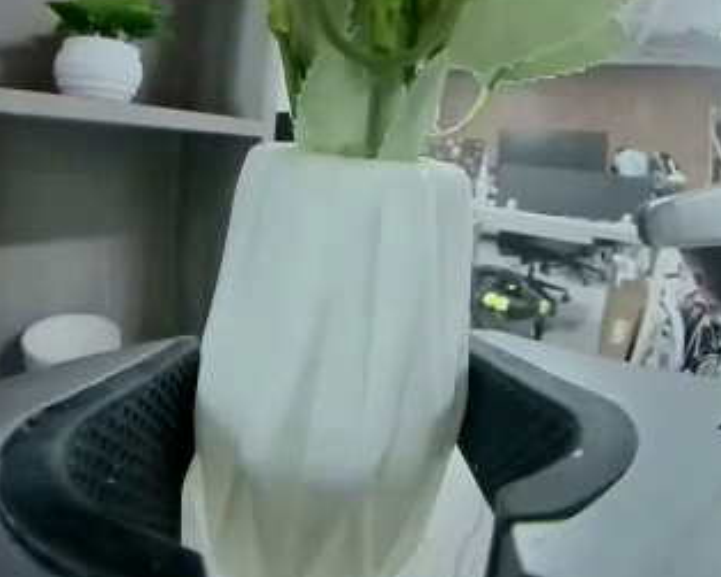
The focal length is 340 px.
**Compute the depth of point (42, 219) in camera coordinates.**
I'd say 22.2 centimetres.

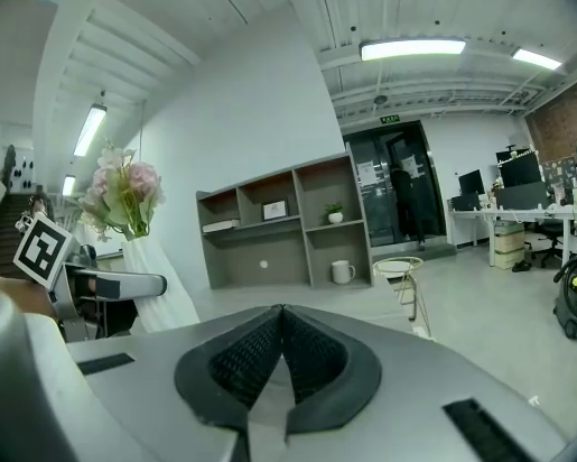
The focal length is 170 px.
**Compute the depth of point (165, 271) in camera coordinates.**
I'd say 18.8 centimetres.

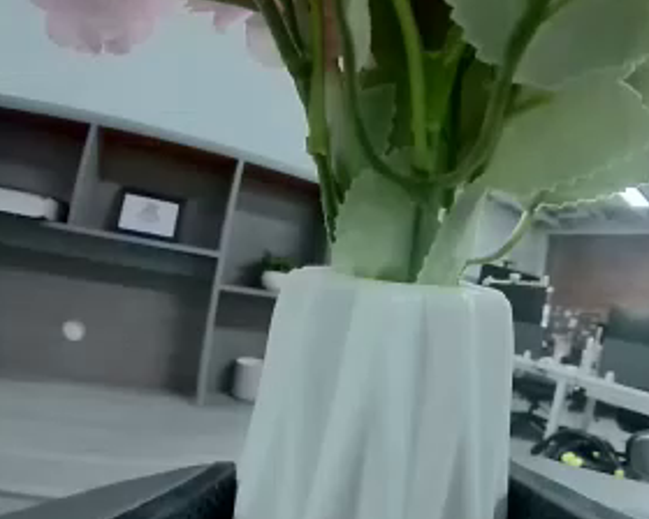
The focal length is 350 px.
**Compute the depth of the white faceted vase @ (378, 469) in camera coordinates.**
I'd say 6.6 centimetres.

